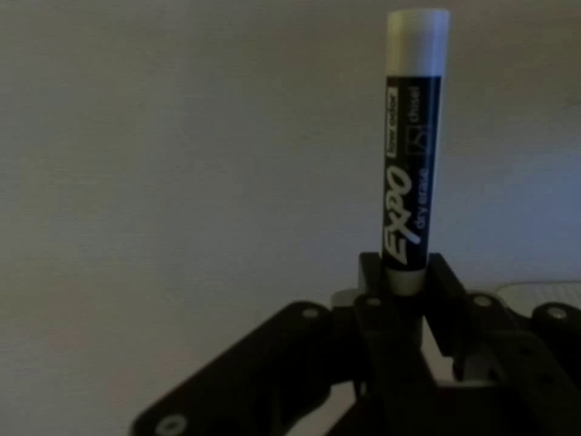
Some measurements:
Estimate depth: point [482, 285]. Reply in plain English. Along the camera's viewing axis, point [482, 285] is 27.6 cm out.
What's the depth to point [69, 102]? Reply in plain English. The z-distance from the camera to point [69, 102] is 24.8 cm.
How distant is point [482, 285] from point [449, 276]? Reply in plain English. Straight-line distance, point [449, 276] to point [482, 285]: 15.2 cm.
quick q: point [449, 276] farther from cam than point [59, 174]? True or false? false
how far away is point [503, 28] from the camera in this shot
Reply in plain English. Along the camera's viewing axis, point [503, 28] is 19.2 cm out.
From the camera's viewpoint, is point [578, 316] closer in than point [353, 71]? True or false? true
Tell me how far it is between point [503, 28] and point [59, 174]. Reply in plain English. Point [59, 174] lies at a distance from point [503, 28] of about 25.4 cm.
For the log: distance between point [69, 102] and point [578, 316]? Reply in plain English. From point [69, 102] to point [578, 316] it is 25.3 cm.
